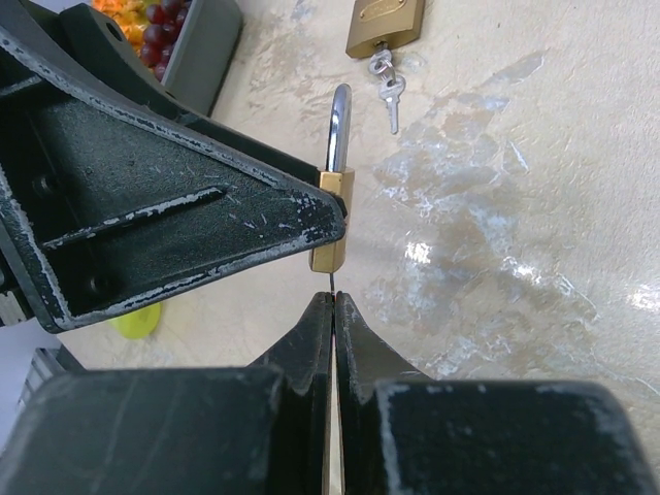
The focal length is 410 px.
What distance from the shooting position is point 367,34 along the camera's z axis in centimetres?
28.5

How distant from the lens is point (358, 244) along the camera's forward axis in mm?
267

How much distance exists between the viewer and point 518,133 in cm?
21.6

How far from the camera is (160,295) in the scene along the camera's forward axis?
11.2 centimetres

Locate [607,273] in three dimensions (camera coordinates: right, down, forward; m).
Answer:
(0.118, 0.009, 0.176)

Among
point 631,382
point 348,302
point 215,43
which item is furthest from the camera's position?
point 215,43

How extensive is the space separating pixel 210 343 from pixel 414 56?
27.3 cm

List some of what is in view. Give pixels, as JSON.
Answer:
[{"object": "key", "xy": [333, 279]}]

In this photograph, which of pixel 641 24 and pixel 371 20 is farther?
pixel 371 20

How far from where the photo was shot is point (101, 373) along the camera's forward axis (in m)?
0.034

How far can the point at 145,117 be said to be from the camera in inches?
4.12

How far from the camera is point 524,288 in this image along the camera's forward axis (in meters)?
0.196

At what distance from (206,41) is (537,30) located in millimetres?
307

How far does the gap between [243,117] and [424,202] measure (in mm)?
230

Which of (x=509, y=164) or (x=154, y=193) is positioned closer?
(x=154, y=193)

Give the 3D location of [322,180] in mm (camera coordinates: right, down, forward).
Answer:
(-5, -21, 119)

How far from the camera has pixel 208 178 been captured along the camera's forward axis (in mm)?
113

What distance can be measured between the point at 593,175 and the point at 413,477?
20.3 cm
